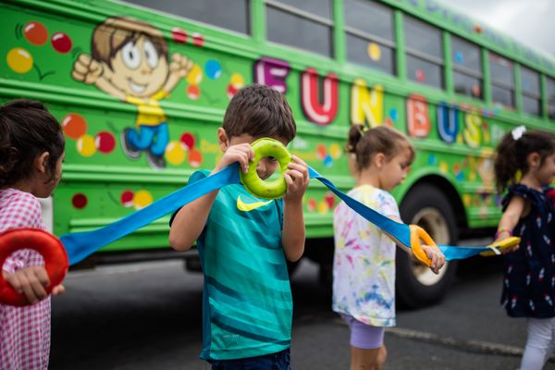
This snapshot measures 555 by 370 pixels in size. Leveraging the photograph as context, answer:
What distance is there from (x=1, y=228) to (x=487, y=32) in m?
5.09

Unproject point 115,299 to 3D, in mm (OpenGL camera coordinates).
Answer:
(-1523, -1072, -4500)

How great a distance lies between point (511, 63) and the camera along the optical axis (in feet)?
17.6

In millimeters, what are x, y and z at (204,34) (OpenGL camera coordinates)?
(-412, 853, -2721)

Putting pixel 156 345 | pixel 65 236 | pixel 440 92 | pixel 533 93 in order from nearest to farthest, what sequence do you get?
pixel 65 236 → pixel 156 345 → pixel 440 92 → pixel 533 93

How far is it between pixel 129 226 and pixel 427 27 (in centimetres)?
395

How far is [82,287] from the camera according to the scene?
5.06m

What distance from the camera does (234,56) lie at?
2855 mm

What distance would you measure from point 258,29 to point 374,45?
1.21 meters

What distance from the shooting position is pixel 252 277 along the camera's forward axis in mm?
1290

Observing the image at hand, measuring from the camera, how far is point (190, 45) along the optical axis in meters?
2.65

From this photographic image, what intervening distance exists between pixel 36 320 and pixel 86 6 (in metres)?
1.59

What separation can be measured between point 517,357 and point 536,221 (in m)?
1.03

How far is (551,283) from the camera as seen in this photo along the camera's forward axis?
2043 millimetres

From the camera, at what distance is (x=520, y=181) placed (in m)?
2.27

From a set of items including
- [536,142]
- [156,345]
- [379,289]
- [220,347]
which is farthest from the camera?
[156,345]

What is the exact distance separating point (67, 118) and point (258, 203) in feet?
4.29

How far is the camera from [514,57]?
5379 mm

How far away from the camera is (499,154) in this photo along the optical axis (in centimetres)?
242

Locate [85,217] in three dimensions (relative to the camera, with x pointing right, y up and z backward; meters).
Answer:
(-0.90, -0.15, -2.26)

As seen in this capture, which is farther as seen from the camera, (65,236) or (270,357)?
(270,357)

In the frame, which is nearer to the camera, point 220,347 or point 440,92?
point 220,347

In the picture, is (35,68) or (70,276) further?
(70,276)
